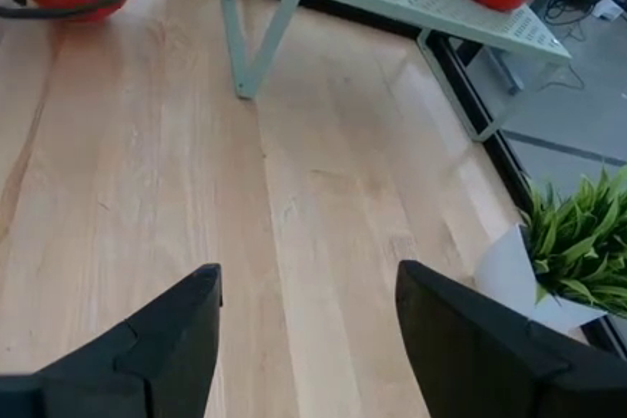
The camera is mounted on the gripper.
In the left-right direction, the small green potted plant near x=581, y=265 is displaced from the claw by 20.8 cm right.
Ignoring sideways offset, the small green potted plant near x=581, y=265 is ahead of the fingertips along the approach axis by 18.2 cm.
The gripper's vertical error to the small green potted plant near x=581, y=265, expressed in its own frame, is 9.4 cm down.
